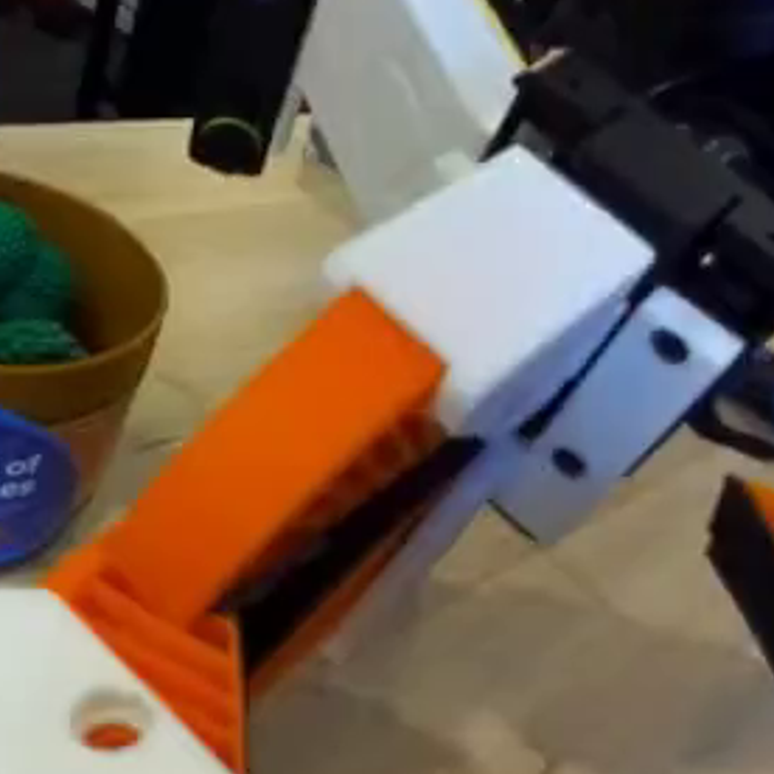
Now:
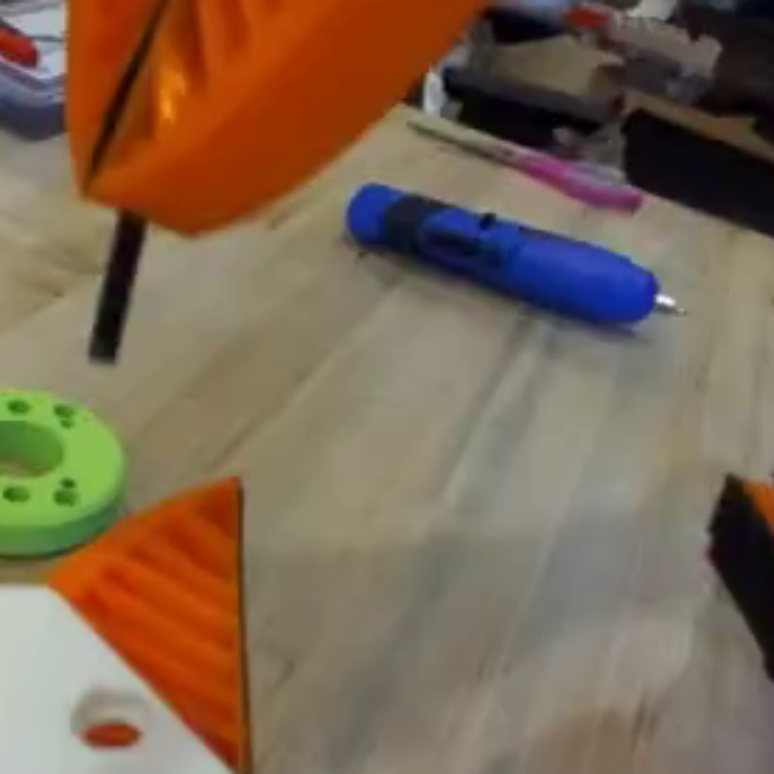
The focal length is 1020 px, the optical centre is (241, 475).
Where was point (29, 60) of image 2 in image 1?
hidden
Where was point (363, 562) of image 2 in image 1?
[646, 690]
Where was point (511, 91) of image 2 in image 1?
out of view
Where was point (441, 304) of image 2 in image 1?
out of view
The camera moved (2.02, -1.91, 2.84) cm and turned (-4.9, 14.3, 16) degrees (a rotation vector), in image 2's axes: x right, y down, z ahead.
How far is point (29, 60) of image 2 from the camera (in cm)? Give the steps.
Match in image 1: hidden, so can't triangulate
Depth by eye ≈ 71.5 cm
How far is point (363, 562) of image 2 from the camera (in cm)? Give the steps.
Match in image 1: (646, 690)
Lens distortion: small
Corrected for the turn = (646, 690) rotated by (4.9, -14.3, -16) degrees = (401, 513)
Parallax in y = 513 - 562 = -49 px
Pixels from centre = 513 - 475 = 38 px
Depth = (focal length × move down - pixels from centre × move ahead) / parallax = (1020 × (-1.91) - 38 × 2.84) / (-49) = (-1948.2 - 107.92) / (-49) = -2056.12 / (-49) = 42.0 cm
